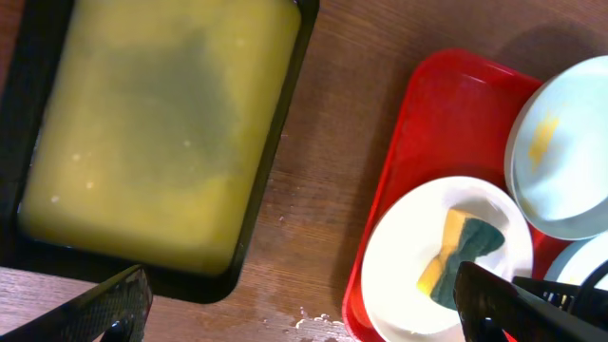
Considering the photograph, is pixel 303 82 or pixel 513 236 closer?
pixel 303 82

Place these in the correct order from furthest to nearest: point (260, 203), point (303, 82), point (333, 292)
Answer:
point (333, 292) → point (303, 82) → point (260, 203)

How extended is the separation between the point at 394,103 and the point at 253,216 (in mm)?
172

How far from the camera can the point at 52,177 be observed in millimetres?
245

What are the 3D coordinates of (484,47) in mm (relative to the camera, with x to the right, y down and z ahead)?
(183, -127, 311)

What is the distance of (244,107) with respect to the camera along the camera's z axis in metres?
0.269

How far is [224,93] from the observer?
265 millimetres

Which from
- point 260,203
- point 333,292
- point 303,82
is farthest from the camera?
point 333,292

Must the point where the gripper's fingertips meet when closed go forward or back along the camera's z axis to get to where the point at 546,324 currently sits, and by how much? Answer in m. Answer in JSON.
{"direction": "back", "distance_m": 0.035}

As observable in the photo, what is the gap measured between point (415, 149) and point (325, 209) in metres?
0.107

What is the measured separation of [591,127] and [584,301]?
0.616 ft

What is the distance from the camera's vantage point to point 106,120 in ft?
0.818

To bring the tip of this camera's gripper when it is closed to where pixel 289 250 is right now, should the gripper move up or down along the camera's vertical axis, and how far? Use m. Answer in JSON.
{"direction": "down", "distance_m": 0.041}

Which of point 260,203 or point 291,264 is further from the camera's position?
point 291,264

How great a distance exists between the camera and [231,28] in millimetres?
261

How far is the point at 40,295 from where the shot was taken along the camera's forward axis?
0.255 metres

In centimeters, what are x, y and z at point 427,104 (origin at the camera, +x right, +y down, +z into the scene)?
(12.1, -6.6, 30.3)

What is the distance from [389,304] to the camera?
31.0 centimetres

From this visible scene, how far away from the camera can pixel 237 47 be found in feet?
0.864

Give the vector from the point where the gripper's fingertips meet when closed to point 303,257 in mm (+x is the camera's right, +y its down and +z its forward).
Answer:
(-1, 49, 200)

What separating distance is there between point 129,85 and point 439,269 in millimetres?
329

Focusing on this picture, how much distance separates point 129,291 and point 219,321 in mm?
229

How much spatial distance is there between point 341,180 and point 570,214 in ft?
0.889

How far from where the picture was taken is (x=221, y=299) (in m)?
0.262

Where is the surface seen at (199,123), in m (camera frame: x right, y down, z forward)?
(-0.090, -0.042, 0.264)

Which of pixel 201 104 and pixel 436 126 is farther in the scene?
pixel 436 126

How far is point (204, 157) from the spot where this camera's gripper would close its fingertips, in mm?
198
